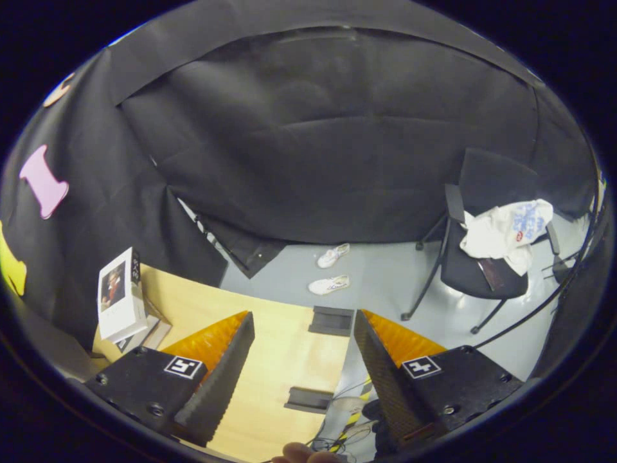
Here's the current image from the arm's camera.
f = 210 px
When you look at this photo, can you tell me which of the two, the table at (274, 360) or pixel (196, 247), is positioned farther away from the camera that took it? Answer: pixel (196, 247)
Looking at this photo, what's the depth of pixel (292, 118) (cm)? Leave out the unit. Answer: 50.4
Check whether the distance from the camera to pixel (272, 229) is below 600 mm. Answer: no
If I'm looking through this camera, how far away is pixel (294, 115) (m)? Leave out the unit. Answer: 0.496
